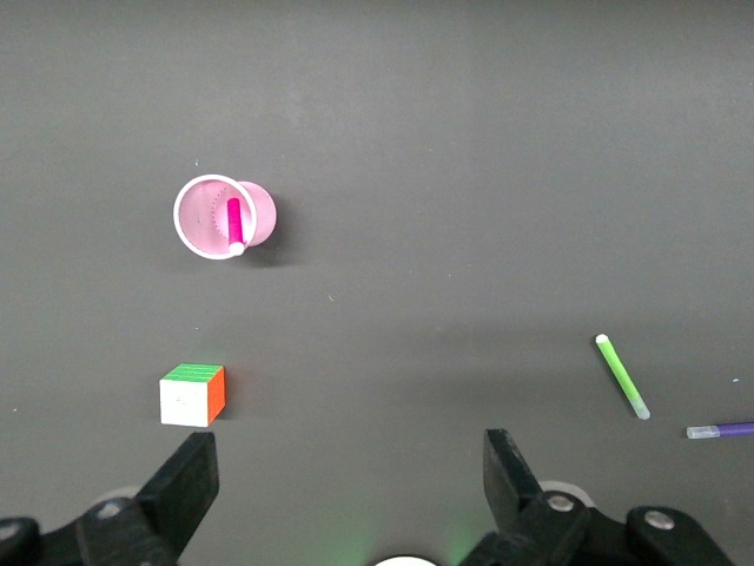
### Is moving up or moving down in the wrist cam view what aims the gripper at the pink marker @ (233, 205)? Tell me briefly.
In image space, the end effector points at the pink marker @ (233, 205) after moving up.

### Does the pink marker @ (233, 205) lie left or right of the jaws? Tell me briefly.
The lateral correction needed for the pink marker @ (233, 205) is to the left.

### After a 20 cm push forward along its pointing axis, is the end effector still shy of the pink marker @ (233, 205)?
Yep.

